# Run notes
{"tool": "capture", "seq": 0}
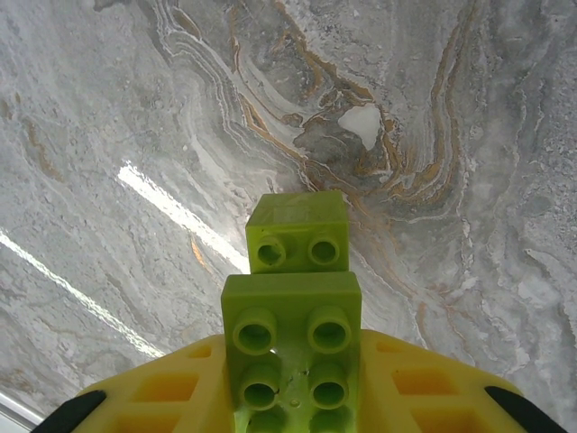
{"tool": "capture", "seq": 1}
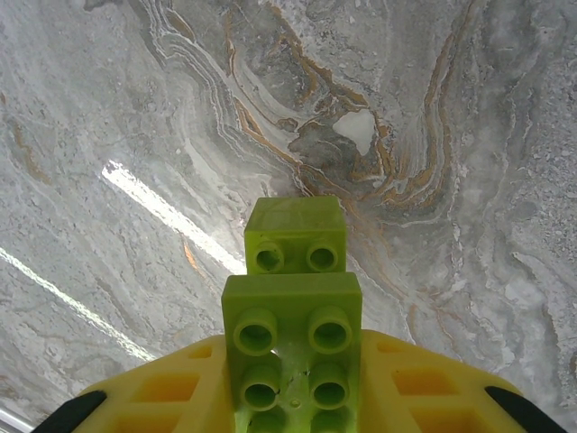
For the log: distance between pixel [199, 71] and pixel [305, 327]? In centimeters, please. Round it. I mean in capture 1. about 13 cm
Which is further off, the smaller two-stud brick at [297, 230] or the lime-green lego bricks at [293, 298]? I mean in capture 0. the smaller two-stud brick
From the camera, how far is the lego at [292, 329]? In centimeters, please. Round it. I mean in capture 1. about 8 cm
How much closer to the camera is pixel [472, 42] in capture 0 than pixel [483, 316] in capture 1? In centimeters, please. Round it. 5 cm
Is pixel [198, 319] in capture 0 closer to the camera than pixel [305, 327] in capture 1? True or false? false
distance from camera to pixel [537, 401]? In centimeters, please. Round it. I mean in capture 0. about 21 cm
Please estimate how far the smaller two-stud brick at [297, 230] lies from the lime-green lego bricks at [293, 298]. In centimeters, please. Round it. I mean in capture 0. about 3 cm
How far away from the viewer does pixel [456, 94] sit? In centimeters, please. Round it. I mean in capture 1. about 16 cm
